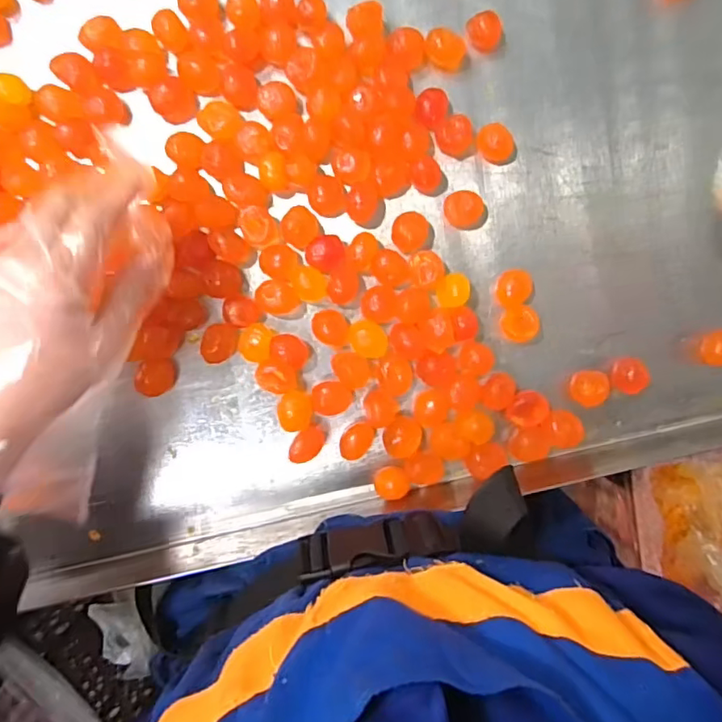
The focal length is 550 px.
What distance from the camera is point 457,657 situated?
0.650 ft

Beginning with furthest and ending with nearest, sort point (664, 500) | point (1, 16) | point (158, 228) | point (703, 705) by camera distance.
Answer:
point (664, 500) > point (1, 16) > point (158, 228) > point (703, 705)

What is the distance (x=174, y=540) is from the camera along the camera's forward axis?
382 millimetres

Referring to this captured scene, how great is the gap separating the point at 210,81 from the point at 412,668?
0.353 metres

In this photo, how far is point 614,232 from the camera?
383 mm

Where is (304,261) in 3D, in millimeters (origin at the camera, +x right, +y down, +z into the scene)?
(-38, -68, 367)

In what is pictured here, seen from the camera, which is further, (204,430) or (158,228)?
(204,430)

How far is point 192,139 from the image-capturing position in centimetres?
35.5

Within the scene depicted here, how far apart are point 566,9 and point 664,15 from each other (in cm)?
7.2

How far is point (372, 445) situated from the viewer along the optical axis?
38.5cm

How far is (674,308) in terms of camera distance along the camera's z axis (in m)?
0.391

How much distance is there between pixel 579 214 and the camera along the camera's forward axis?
38.1 cm

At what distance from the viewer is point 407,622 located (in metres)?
0.221

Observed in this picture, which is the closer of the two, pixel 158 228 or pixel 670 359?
pixel 158 228

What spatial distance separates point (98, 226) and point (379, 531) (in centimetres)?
21.6

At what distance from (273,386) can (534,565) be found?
18.1 cm

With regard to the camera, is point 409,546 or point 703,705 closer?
point 703,705

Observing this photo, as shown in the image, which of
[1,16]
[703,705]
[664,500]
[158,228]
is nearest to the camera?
[703,705]

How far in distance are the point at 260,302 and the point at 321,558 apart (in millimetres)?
159

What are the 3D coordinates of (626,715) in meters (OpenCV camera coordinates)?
(0.091, 0.121, 0.201)

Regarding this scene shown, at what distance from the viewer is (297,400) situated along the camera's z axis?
36.5cm

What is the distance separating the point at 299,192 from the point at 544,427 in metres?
0.230

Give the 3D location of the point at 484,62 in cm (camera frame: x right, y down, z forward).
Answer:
(8.6, -20.9, 37.1)
